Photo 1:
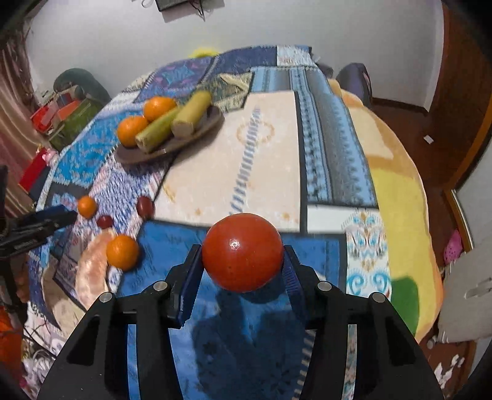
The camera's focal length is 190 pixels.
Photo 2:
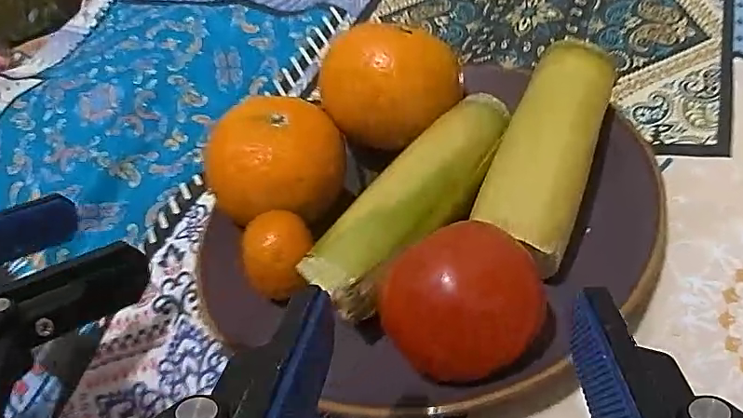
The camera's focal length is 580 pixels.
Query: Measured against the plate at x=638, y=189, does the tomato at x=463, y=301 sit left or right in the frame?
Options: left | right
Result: left
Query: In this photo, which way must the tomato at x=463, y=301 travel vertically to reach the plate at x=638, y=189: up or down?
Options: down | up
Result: up
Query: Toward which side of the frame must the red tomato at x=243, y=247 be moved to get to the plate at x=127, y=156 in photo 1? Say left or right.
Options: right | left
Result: left
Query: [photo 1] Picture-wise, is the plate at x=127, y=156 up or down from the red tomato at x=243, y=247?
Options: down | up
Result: up
